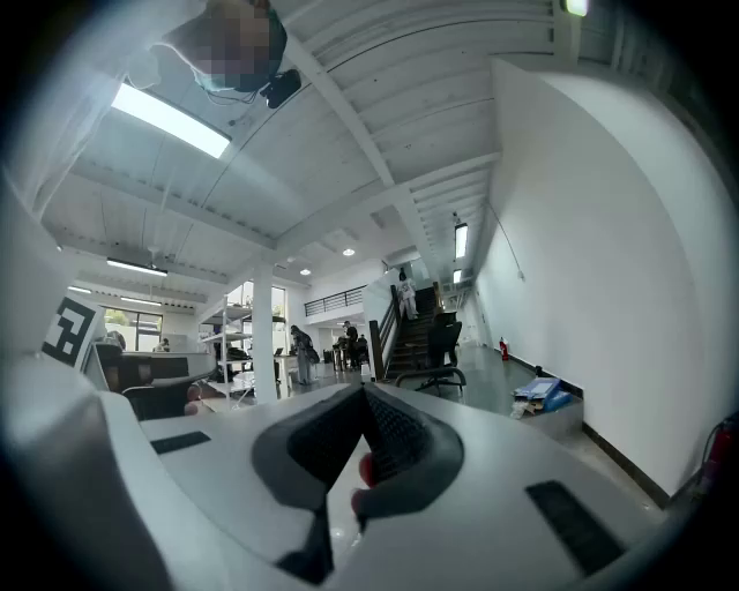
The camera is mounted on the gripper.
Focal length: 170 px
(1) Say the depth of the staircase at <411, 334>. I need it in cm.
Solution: Approximately 461.3 cm.
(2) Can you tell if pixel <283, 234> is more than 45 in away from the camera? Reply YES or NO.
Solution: YES
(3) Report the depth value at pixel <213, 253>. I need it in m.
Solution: 2.443 m or so.
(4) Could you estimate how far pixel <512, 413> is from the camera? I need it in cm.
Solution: Looks like 107.0 cm.
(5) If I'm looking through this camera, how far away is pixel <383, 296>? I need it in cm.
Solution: Its depth is about 466.2 cm.
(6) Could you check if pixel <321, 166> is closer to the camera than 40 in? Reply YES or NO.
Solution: NO
